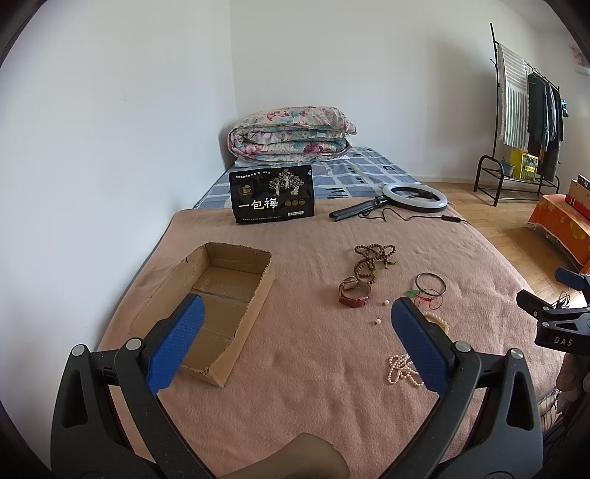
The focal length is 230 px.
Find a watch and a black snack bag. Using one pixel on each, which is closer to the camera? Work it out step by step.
Watch: pixel (351, 283), depth ≈ 40.8 cm
Black snack bag: pixel (265, 195), depth ≈ 63.0 cm
Depths: 40.8 < 63.0
Answer: watch
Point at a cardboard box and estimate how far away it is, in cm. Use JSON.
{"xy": [232, 278], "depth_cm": 44.8}
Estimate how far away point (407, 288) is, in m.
0.396
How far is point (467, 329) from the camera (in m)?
0.288
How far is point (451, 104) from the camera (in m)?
1.446
